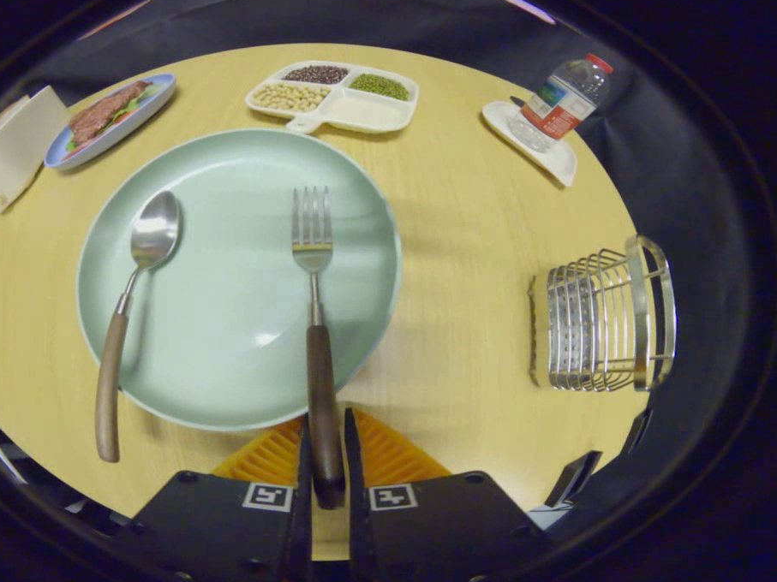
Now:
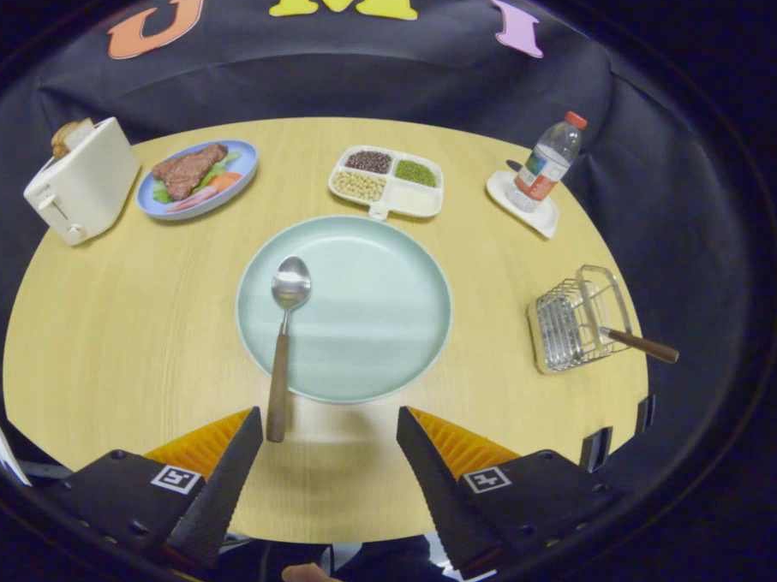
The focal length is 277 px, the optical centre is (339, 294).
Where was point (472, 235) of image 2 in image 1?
[455, 164]
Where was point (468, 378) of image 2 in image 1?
[420, 393]
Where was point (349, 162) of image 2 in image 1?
[287, 76]
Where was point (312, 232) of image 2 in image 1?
[198, 156]
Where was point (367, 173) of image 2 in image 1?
[307, 84]
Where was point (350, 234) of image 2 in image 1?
[254, 155]
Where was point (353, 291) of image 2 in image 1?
[239, 239]
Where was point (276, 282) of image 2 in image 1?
[133, 233]
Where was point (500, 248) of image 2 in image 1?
[497, 187]
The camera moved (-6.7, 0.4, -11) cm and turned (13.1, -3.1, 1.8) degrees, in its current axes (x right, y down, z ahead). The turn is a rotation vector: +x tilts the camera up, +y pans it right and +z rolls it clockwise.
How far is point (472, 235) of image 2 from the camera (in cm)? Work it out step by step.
Match in image 1: (455, 164)
Lens distortion: too large to triangulate
Estimated depth ≈ 32.8 cm
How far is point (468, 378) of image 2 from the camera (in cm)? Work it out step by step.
Match in image 1: (420, 393)
Lens distortion: too large to triangulate
Estimated depth ≈ 24.0 cm
